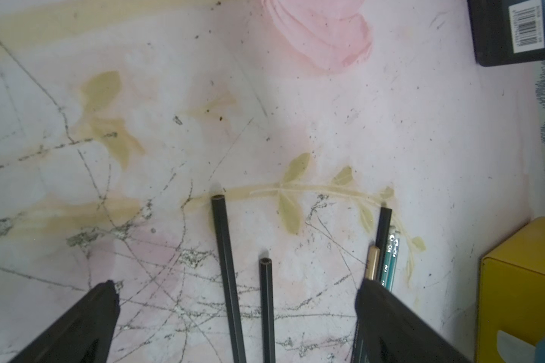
**Question:** How far is it, along the gripper's heading, from the fingertips to the yellow lowest drawer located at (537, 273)?
[A] 82.2 cm
[B] 43.6 cm
[C] 23.1 cm
[D] 12.3 cm
**Answer:** D

**Question:** Relative to the TCP, is the yellow lowest drawer off to the right?
[A] No
[B] Yes
**Answer:** B

